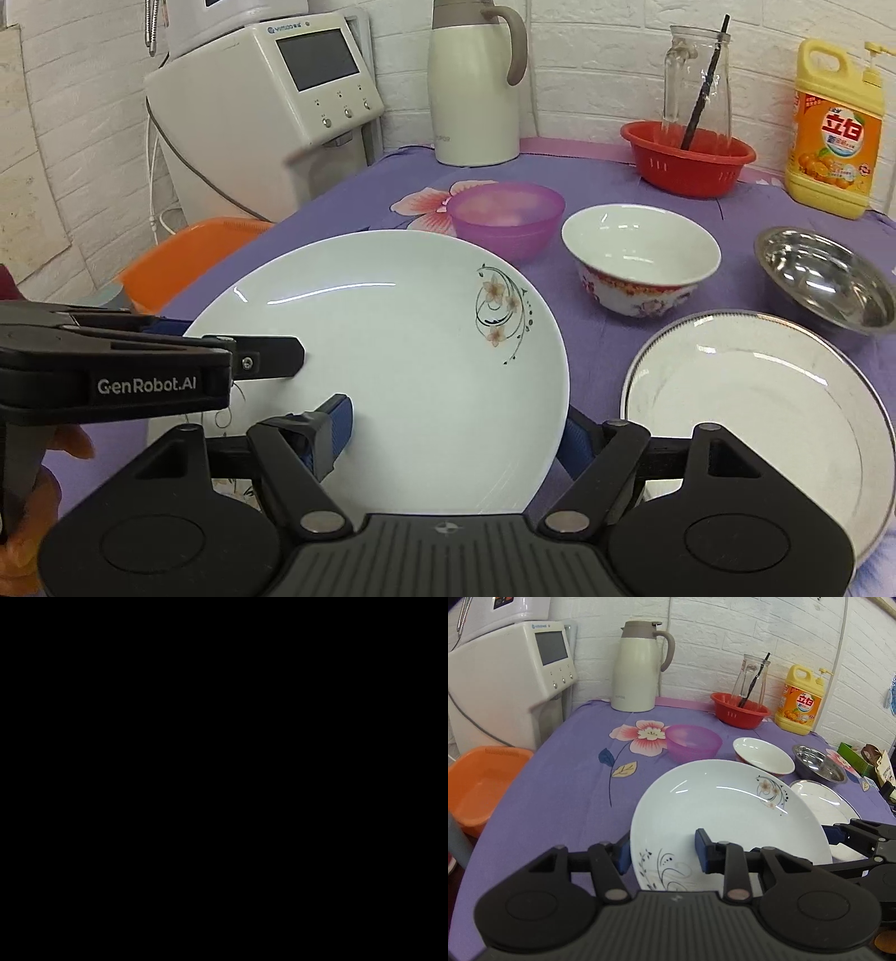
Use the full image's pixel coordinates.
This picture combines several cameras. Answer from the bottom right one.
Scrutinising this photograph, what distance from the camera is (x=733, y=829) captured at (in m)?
0.179

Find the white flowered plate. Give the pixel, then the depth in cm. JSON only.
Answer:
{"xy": [728, 815], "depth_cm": 18.7}

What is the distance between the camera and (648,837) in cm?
14.2

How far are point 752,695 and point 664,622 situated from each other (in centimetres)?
35.1

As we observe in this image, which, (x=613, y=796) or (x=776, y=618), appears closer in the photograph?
(x=613, y=796)

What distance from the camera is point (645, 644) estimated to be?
0.441 metres

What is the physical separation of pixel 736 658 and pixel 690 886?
0.683m

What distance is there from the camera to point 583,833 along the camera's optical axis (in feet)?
0.707

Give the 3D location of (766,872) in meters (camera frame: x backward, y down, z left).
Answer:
(-0.075, 0.037, -0.036)

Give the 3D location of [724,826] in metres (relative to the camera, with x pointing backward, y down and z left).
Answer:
(-0.179, 0.038, -0.040)

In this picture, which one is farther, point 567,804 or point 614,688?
point 614,688

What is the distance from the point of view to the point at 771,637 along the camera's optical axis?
0.529 meters

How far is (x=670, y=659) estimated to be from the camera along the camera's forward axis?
18.52 inches

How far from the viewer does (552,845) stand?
0.192m

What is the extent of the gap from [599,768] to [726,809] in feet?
0.704

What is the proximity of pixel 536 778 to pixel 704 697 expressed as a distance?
57.3 cm

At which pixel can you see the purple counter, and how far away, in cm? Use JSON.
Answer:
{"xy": [560, 793], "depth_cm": 25.6}

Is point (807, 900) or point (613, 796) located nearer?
point (807, 900)

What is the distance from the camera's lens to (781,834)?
0.590ft
